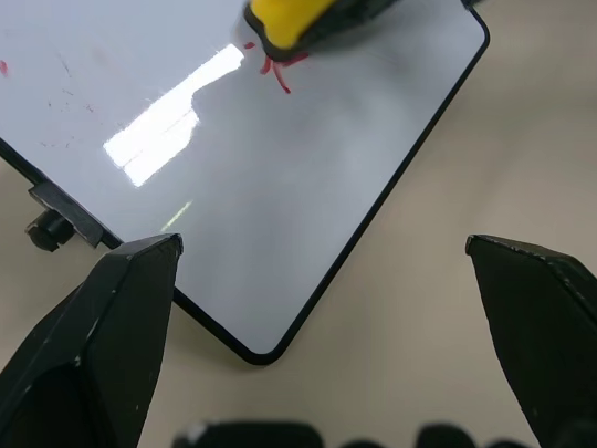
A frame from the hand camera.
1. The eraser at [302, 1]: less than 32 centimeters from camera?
Yep.
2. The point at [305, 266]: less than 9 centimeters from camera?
Nope.
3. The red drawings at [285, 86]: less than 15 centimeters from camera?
Nope.
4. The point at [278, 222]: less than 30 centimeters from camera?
Yep.
